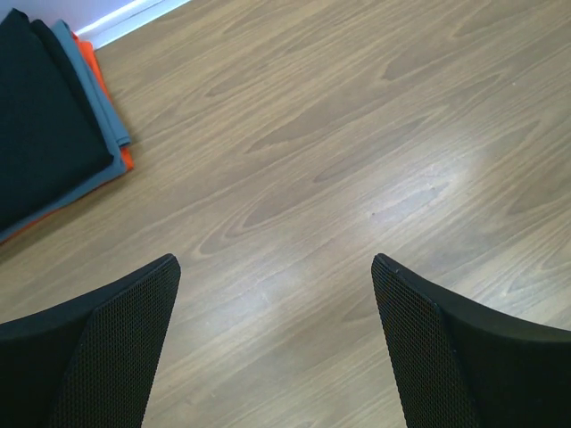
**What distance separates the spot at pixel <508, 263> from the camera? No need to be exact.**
Somewhere near 38 centimetres.

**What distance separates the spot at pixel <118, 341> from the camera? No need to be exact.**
Somewhere near 10 centimetres.

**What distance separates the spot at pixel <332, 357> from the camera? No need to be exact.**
Somewhere near 36 centimetres.

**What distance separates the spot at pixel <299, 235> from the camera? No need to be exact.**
Somewhere near 39 centimetres.

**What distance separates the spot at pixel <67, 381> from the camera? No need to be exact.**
Somewhere near 7 centimetres.

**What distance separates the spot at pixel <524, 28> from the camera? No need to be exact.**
Somewhere near 43 centimetres.

